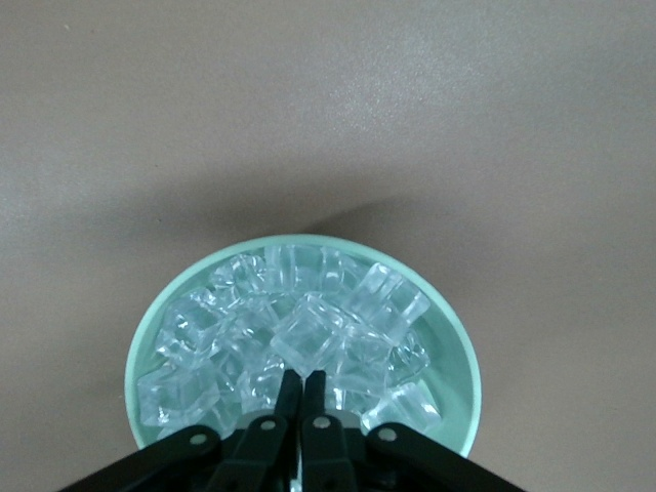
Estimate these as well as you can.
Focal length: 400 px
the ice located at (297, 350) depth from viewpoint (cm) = 16.7
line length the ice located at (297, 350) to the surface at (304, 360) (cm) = 0.5
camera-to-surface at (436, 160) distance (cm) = 17.6
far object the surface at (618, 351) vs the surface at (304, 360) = surface at (618, 351)
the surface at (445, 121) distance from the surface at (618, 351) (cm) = 14.4
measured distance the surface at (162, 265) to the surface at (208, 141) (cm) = 6.4
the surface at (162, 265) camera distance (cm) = 19.0
